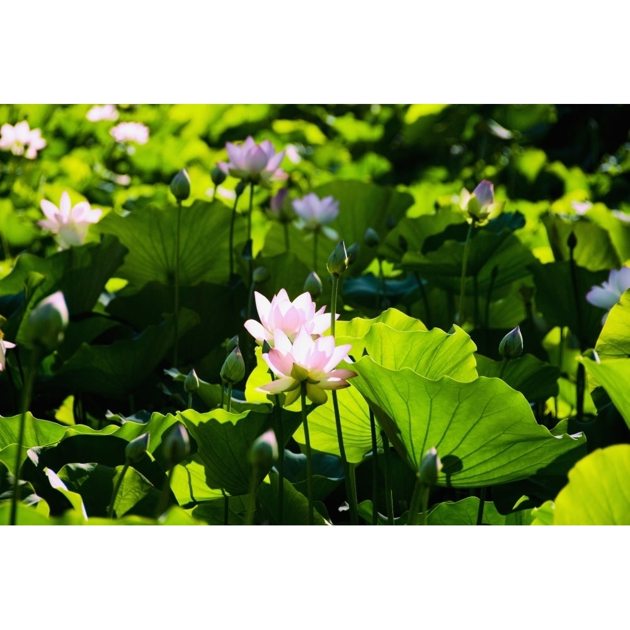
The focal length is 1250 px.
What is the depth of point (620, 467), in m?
2.407
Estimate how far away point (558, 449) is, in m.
2.763
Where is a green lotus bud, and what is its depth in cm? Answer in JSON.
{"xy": [48, 321], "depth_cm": 208.8}
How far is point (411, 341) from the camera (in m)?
2.930
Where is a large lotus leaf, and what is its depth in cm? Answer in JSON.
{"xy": [464, 426], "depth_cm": 272.9}
